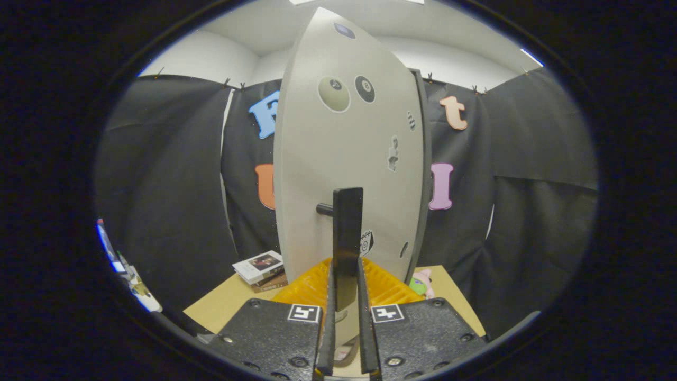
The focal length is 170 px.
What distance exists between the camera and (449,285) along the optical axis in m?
0.181

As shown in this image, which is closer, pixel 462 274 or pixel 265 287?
pixel 265 287

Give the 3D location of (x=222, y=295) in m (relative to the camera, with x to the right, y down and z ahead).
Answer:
(-0.156, 0.145, 0.146)

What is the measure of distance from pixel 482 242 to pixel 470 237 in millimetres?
38

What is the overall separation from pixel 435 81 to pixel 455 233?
32.3 cm

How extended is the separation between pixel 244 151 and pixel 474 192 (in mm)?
418

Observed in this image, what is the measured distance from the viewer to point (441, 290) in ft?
0.570

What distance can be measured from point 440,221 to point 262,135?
35.4 cm

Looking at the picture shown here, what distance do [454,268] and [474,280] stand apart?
0.234ft

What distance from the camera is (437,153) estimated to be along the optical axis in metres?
0.241

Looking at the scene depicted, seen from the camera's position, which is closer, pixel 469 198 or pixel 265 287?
pixel 265 287

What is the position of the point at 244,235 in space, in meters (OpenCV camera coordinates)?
(-0.191, 0.085, 0.289)

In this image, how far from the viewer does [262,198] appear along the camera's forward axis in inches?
10.91

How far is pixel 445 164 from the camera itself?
24.0cm

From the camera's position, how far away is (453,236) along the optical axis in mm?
267

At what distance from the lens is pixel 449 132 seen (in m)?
0.228

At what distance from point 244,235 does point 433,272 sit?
0.347 meters

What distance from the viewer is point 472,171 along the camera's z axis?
0.768 feet

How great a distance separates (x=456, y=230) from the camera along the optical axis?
0.263 meters

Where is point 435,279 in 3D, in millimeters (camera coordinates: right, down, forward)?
(138, 140, 206)

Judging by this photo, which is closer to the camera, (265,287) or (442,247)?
(265,287)
